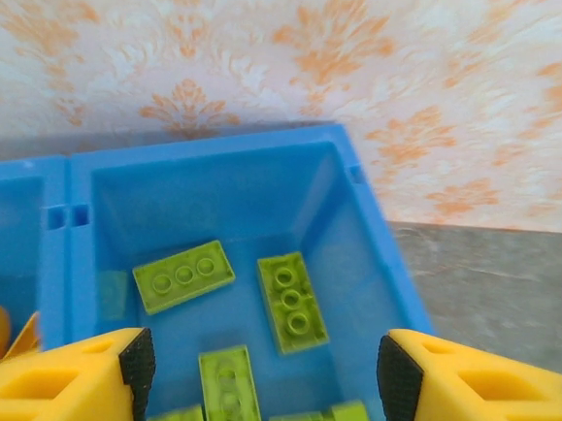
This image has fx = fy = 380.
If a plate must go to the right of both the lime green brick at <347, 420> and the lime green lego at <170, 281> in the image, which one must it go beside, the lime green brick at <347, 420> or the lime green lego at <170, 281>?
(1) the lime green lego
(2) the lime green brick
(2) the lime green brick
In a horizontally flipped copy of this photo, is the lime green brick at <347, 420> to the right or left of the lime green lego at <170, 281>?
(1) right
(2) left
(2) left
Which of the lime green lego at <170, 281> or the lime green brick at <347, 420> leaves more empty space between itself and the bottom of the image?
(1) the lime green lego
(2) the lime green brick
(1) the lime green lego
